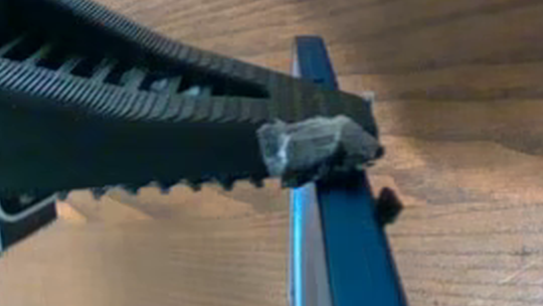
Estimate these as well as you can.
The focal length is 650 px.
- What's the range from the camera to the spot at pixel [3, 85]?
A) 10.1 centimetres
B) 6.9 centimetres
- B)
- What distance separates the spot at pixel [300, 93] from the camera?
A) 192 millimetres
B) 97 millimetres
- B)
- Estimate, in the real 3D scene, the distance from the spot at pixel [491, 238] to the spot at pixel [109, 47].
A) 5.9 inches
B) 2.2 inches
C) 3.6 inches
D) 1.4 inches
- A)
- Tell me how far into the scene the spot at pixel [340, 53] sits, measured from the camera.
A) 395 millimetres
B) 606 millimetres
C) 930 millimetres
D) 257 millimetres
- D)
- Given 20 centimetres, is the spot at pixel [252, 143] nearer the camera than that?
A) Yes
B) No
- A)
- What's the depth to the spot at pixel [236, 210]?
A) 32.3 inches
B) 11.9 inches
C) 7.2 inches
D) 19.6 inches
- B)
